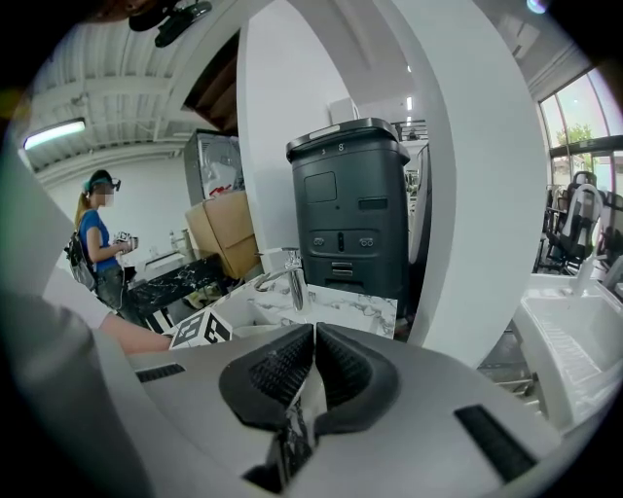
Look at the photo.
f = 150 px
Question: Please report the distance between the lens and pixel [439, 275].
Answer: Around 27.6 centimetres.

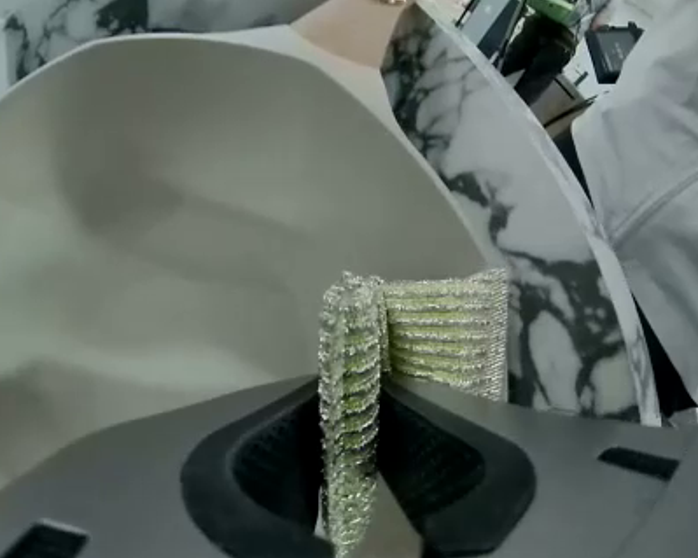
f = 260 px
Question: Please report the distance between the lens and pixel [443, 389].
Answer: Around 8.9 centimetres.

